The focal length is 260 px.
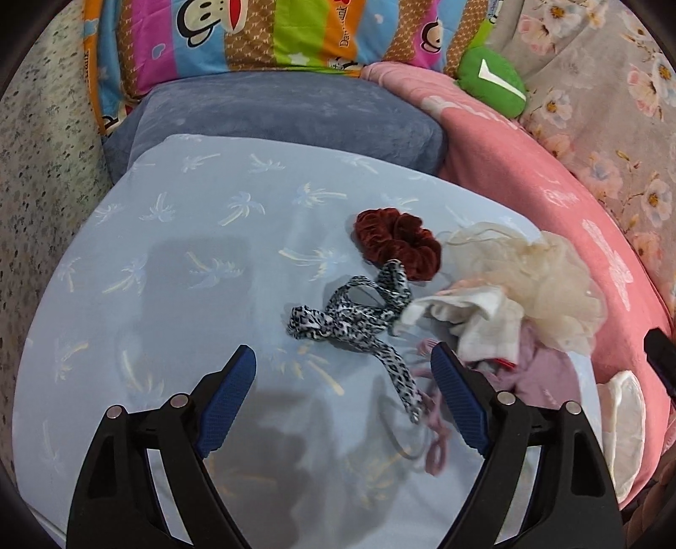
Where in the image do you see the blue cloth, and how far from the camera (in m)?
(178, 261), 0.184 m

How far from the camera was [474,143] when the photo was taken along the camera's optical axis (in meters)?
0.496

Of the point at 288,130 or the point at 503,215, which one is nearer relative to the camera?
the point at 503,215

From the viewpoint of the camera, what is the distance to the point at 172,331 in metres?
0.153

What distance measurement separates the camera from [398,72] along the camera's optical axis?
0.648m

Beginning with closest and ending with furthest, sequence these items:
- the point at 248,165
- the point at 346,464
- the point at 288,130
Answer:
the point at 346,464 < the point at 248,165 < the point at 288,130

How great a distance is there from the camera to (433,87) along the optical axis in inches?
24.58

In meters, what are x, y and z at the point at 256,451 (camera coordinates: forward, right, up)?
(0.125, -0.053, -0.107)

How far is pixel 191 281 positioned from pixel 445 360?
0.596 ft

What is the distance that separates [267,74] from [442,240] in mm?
680

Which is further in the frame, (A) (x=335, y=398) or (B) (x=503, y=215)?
(B) (x=503, y=215)

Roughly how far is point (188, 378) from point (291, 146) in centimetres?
30.0

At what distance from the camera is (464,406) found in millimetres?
76

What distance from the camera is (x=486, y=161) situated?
483mm

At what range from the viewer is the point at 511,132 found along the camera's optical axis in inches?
23.65

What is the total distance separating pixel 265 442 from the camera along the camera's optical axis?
130mm

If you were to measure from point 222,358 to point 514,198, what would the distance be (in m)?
0.570

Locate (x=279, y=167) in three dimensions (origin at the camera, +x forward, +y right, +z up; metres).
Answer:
(0.281, -0.076, 0.129)
